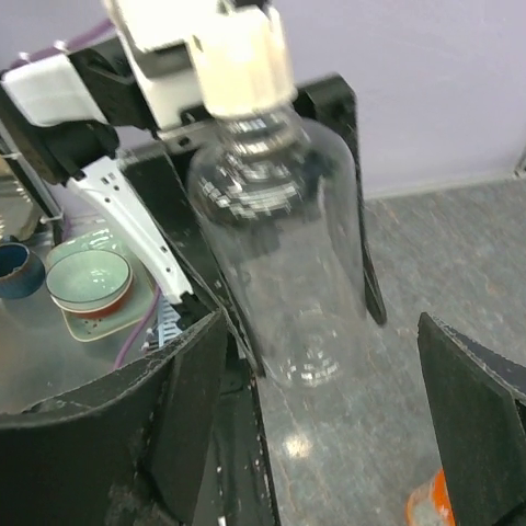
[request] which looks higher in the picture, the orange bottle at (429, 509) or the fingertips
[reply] the fingertips
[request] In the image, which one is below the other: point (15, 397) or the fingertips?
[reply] point (15, 397)
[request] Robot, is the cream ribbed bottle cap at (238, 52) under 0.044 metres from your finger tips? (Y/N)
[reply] N
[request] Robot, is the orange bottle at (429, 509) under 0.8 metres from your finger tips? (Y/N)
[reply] Y
